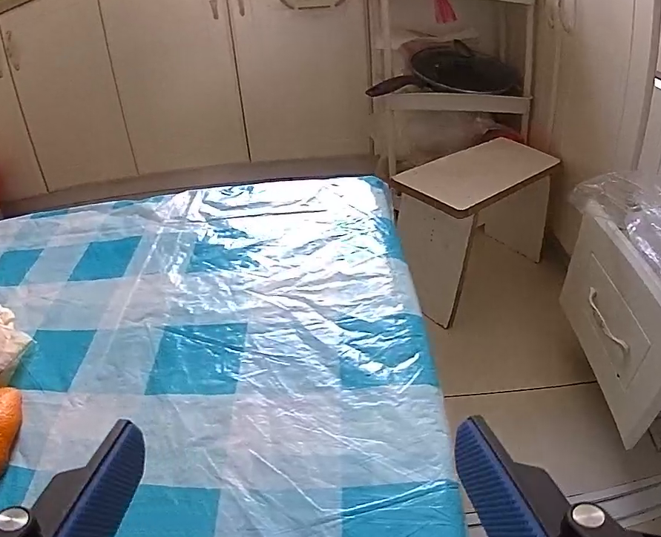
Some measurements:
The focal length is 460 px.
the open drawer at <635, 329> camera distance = 0.527 m
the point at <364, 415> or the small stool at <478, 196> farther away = the small stool at <478, 196>
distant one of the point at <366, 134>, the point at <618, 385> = the point at <366, 134>
